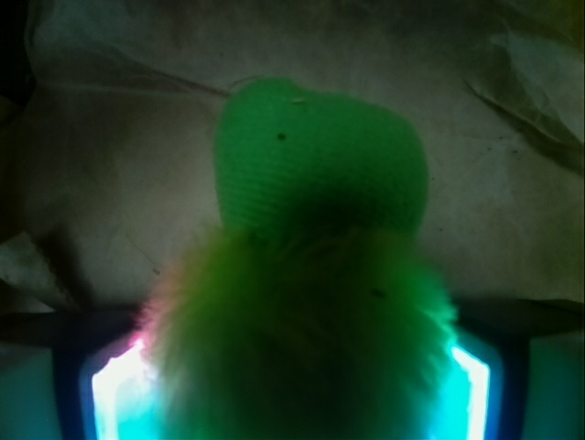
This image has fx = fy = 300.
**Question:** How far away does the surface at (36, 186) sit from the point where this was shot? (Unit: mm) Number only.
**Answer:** 71

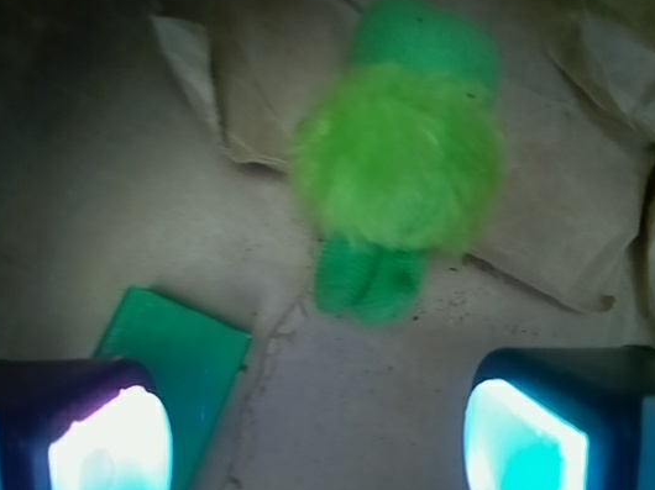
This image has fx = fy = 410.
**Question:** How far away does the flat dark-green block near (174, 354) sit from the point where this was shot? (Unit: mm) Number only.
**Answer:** 86

